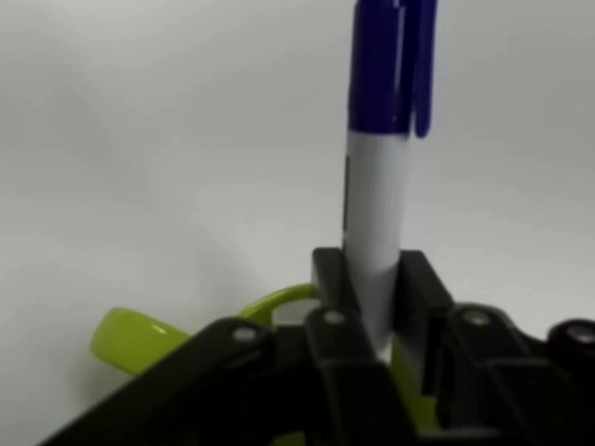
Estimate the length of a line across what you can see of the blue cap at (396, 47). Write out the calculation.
True size ≈ 1.8 cm
Edges: (353, 45), (433, 50)
Apparent size = √((433 − 353)² + (50 − 45)²) = 80 px
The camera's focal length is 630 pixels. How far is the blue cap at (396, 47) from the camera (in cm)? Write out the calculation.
Distance = focal length × true size ÷ apparent size = 630 × 1.8 ÷ 80 = 14.2 cm
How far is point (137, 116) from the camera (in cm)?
29.9
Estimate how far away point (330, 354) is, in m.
0.114
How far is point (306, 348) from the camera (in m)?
0.121
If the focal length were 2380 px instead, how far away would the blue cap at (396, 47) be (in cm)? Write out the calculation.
Distance = focal length × true size ÷ apparent size = 2380 × 1.8 ÷ 80 = 53.5 cm
